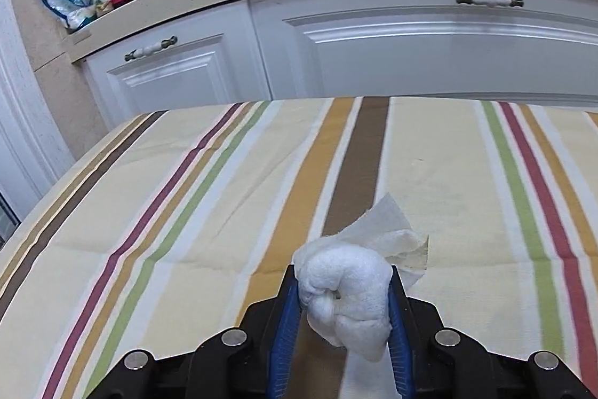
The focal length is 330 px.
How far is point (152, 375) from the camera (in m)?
0.06
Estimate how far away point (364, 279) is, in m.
0.10
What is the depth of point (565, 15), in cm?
42.1
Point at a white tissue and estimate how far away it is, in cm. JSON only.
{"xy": [343, 273], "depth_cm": 10.4}
